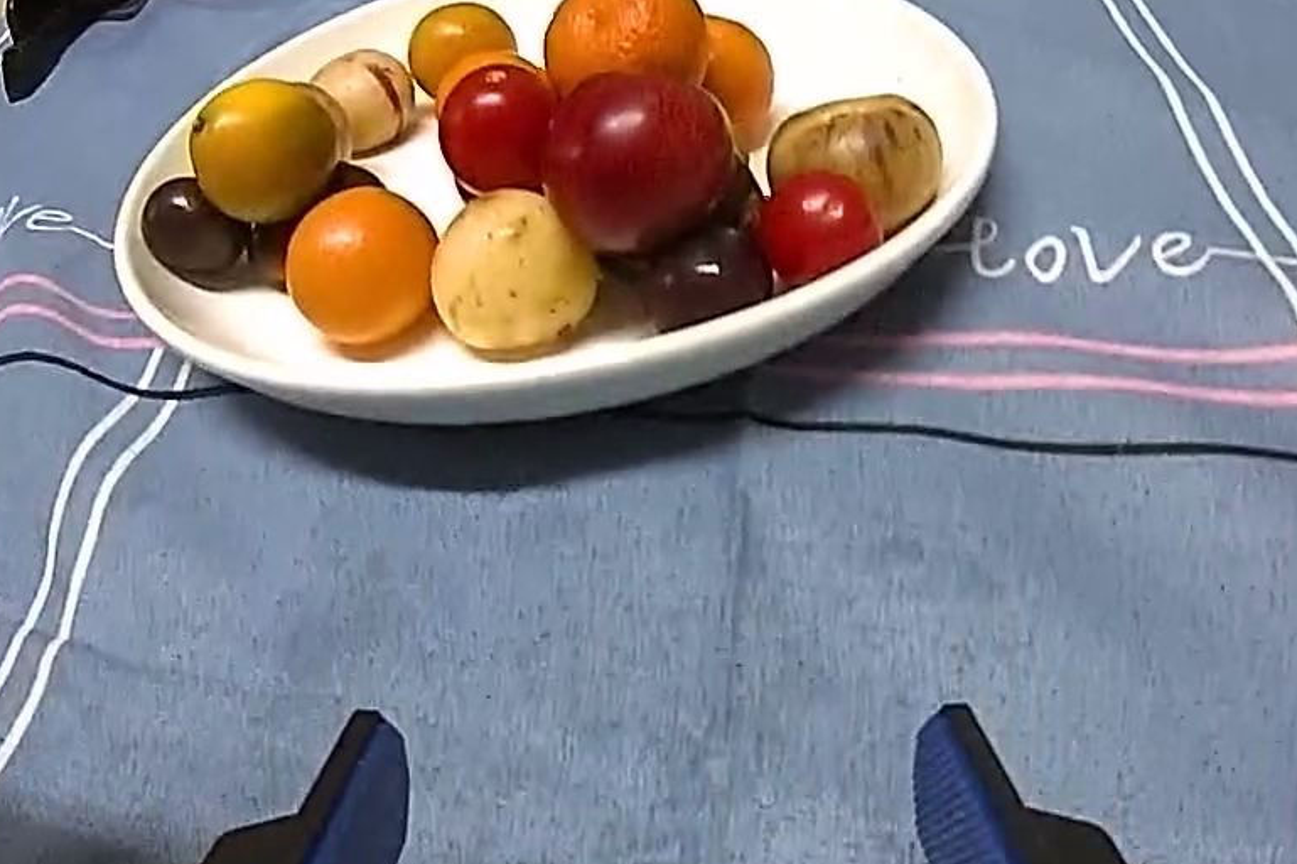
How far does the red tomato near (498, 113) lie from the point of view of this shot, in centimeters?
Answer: 22.9 cm
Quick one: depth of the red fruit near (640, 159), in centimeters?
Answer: 20.6 cm
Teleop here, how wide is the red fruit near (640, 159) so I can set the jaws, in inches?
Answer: 1.6 in
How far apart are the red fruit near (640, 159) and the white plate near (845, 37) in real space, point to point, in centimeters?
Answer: 15.6 cm
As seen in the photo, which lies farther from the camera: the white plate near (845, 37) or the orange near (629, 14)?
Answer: the white plate
